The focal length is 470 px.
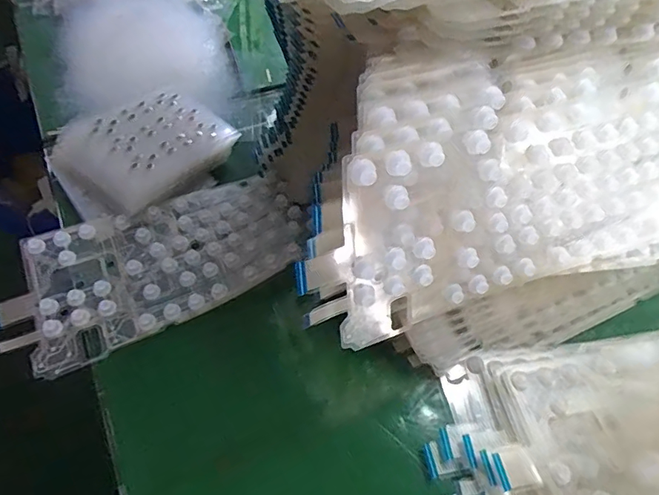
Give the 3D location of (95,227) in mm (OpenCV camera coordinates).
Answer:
(-197, -17, 396)

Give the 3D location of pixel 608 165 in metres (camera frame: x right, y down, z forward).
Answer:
(0.180, -0.053, 0.294)

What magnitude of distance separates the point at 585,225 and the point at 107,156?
402 mm

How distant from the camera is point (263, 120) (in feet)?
1.678

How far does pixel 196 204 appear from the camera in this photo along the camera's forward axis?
1.396 feet

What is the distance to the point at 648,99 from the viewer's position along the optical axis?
0.931 feet

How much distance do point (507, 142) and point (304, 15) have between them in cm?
15.1

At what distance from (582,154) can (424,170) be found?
11.6 cm

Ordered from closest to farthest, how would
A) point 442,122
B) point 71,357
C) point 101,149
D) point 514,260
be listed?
point 442,122
point 514,260
point 71,357
point 101,149

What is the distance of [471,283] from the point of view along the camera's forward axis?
29.2 cm

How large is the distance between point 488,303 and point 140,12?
0.579 meters

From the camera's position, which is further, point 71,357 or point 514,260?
point 71,357

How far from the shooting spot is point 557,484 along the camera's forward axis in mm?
283

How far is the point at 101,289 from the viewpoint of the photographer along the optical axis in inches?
14.45

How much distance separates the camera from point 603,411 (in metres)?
0.308

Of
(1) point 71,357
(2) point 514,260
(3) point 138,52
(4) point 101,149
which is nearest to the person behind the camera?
(2) point 514,260

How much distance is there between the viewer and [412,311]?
0.930 ft

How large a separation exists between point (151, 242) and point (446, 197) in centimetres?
25.9

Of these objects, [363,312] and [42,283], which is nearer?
[363,312]

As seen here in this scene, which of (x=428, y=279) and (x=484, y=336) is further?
(x=484, y=336)

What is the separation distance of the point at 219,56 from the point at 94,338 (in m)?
0.393

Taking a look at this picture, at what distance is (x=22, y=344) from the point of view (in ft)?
1.115

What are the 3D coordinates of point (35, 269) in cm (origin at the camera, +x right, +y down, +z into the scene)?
(-23.0, 1.7, 37.1)
